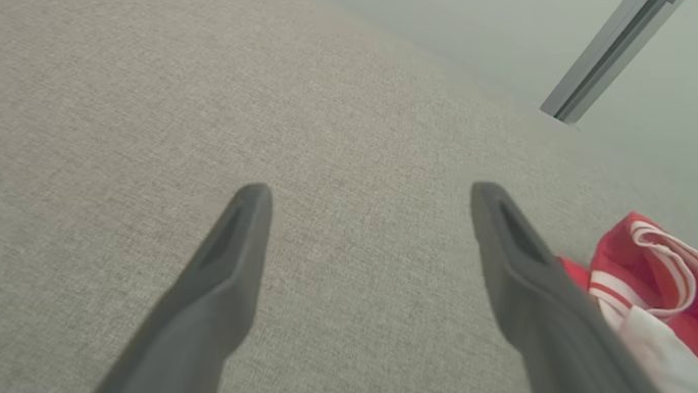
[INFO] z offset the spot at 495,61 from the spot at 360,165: 441 millimetres.
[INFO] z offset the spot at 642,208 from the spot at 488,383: 159 millimetres.
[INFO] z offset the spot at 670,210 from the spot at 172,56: 113 millimetres.
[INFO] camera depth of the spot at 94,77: 263 millimetres.
